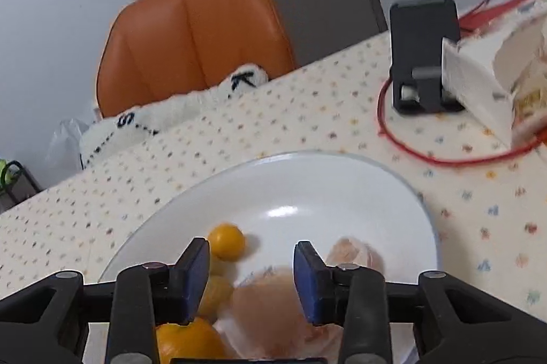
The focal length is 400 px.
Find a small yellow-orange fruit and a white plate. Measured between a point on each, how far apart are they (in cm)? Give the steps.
Small yellow-orange fruit: pixel (227, 239), depth ≈ 25.2 cm
White plate: pixel (344, 185), depth ≈ 24.1 cm
Gap in the image plane ≈ 8.0 cm
Depth gap = 25.2 − 24.1 = 1.1 cm
Distance = √(gap in the image plane² + depth gap²) = √(8.0² + 1.1²) = 8.1 cm
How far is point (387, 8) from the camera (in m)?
1.59
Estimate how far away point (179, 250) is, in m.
0.27
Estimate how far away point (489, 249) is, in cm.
18.7
